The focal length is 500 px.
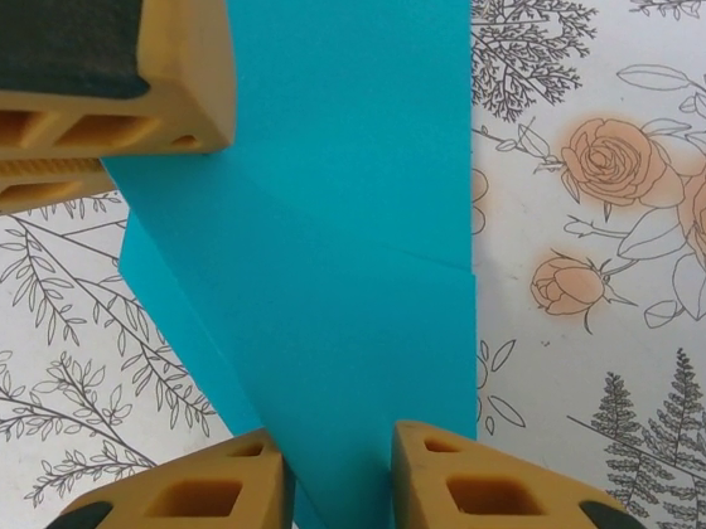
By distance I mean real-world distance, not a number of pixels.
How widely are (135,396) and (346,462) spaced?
0.223ft

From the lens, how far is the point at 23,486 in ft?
0.415

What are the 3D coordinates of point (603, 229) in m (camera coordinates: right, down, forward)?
(0.069, -0.010, 0.139)

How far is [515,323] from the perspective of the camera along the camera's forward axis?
0.134 metres

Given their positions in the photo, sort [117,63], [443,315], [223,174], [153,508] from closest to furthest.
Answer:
[117,63], [153,508], [223,174], [443,315]

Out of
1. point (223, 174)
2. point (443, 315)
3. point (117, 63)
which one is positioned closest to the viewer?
point (117, 63)

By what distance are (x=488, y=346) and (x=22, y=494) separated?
5.06 inches

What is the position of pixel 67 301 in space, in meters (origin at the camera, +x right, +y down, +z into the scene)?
(-0.081, 0.011, 0.138)

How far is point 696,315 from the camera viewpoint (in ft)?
0.436

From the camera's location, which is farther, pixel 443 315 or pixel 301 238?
pixel 443 315

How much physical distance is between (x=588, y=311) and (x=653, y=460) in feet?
0.130

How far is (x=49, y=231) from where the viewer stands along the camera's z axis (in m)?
0.142

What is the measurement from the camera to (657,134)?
0.476 feet

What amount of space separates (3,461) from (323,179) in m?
0.114

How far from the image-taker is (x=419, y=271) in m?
0.123

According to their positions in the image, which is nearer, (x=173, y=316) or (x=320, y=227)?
(x=320, y=227)

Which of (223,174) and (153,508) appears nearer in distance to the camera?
(153,508)

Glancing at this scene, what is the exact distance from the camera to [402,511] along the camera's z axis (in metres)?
0.083

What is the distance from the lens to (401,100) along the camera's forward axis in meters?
0.131

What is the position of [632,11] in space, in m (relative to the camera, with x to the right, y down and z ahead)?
(0.086, -0.078, 0.154)

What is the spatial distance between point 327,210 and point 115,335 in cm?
7.3

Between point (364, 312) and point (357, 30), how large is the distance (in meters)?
0.074

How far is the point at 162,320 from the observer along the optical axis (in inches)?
5.26
